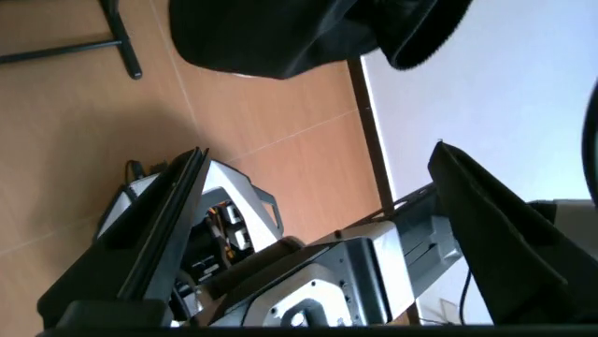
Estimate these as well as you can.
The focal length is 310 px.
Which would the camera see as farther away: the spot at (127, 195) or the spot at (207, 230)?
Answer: spot at (207, 230)
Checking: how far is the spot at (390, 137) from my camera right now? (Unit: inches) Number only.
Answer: 59.3
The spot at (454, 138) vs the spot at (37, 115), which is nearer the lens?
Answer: spot at (37, 115)
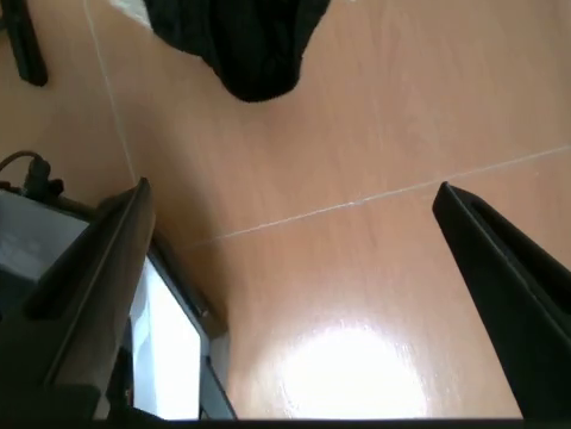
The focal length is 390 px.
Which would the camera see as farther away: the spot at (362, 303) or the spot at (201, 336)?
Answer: spot at (362, 303)
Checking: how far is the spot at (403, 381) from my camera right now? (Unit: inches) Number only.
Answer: 28.3
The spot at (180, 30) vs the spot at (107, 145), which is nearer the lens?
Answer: spot at (180, 30)
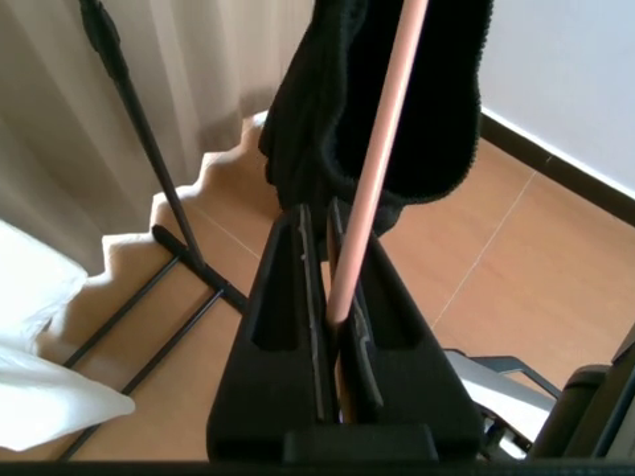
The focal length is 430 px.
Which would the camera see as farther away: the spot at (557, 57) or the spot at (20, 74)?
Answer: spot at (557, 57)
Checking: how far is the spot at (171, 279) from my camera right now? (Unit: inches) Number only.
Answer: 47.4
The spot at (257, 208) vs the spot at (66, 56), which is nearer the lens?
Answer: spot at (66, 56)
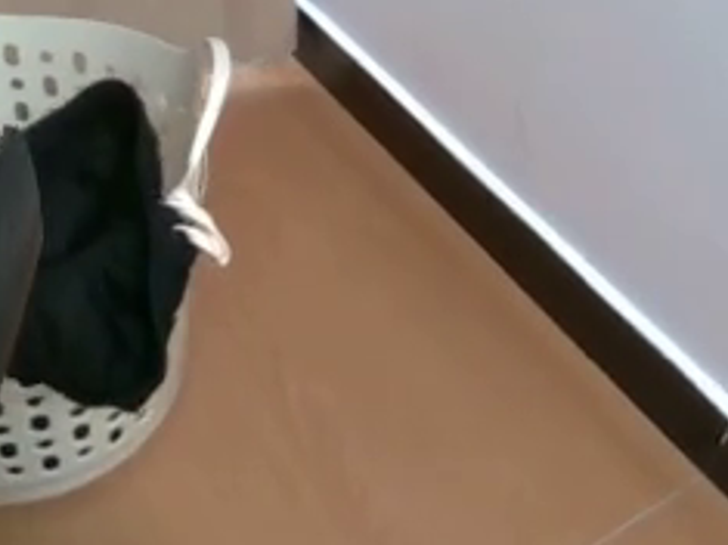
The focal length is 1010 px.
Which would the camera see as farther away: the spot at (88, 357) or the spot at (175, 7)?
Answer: spot at (175, 7)
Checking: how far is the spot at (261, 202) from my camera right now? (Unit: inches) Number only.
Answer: 50.0
